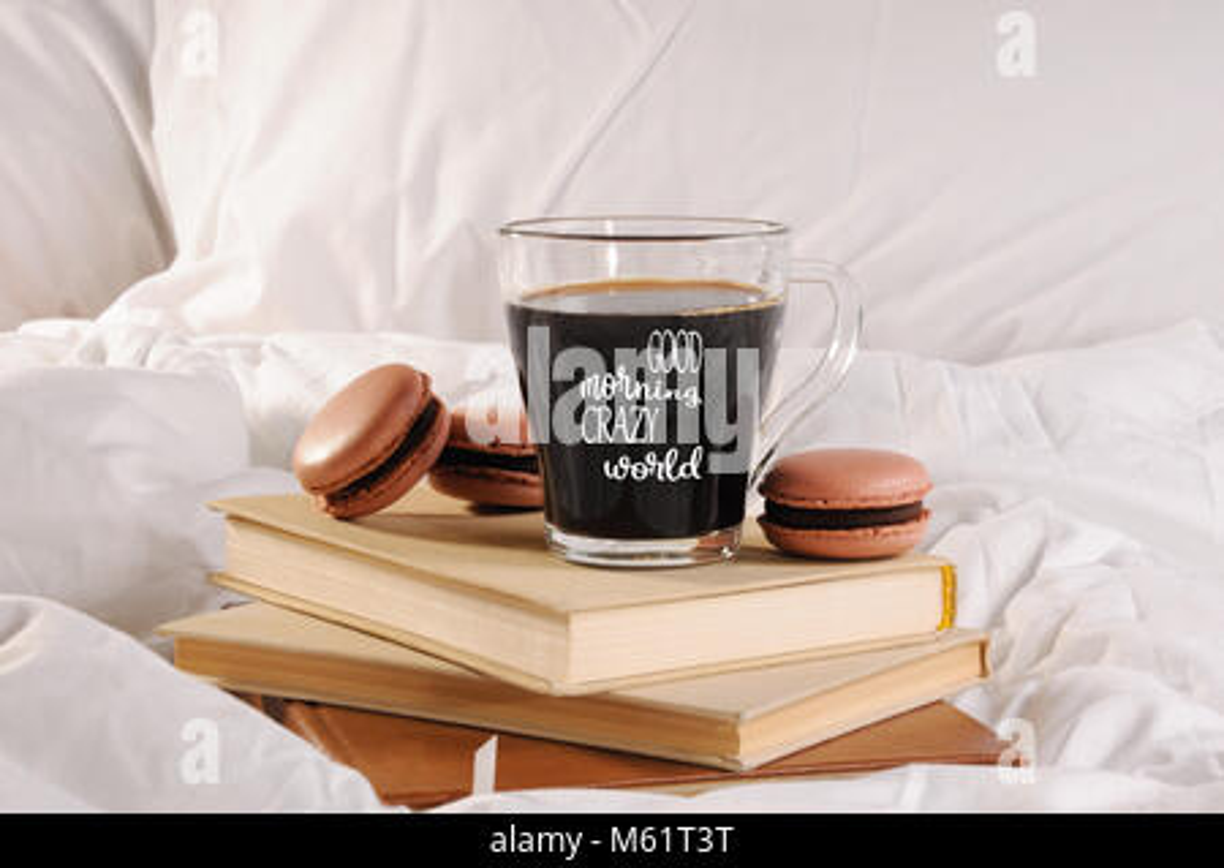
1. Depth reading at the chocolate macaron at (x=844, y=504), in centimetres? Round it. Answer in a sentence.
That's 70 cm.
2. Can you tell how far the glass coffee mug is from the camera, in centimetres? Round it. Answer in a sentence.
I'd say 68 cm.
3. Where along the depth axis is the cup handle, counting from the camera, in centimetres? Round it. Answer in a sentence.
The camera is 75 cm from the cup handle.
